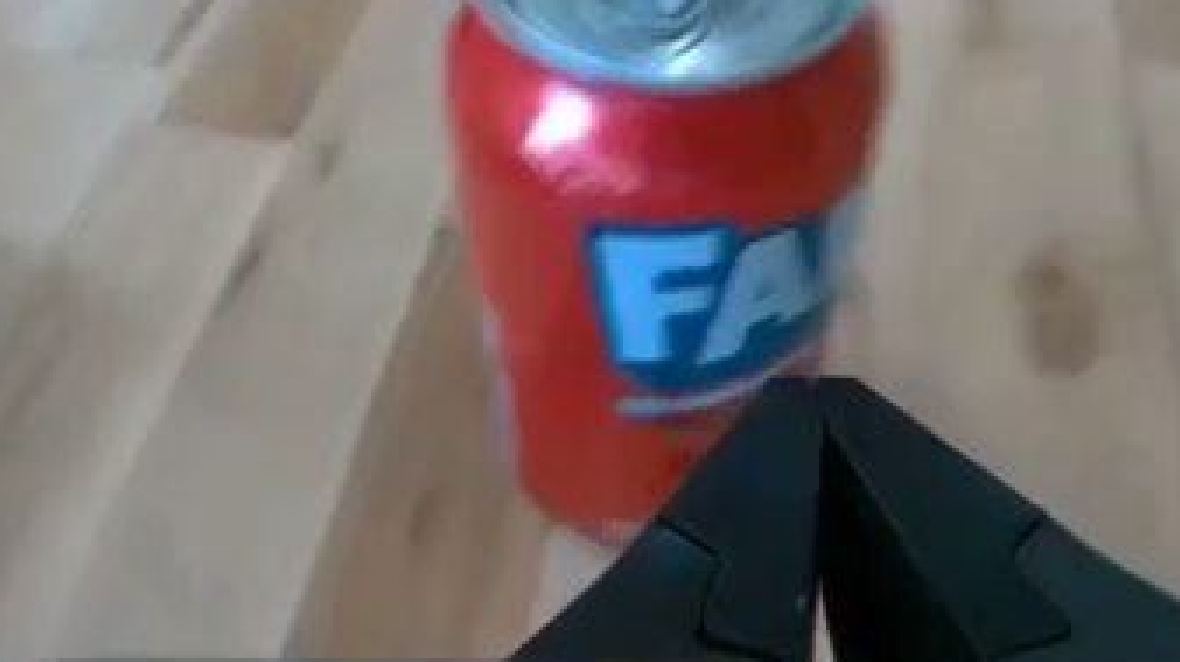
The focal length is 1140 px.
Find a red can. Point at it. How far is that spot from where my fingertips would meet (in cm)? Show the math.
Where the fingertips would meet: pixel (819, 432), depth ~ 11.0 cm
Red can: pixel (663, 82), depth ~ 13.5 cm
Forward = object depth - fingertip depth = 13.5 - 11.0 = 2.5 cm
Right of the fingertips ~ -1.6 cm
Down from the fingertips ~ -3.7 cm
Straight-line distance = sqrt(forward**2 + right**2 + down**2) = sqrt(2.5**2 + (-1.6)**2 + (-3.7)**2) = 4.7 cm
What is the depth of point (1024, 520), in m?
0.07
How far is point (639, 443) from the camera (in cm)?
17.7
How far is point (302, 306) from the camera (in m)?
0.26
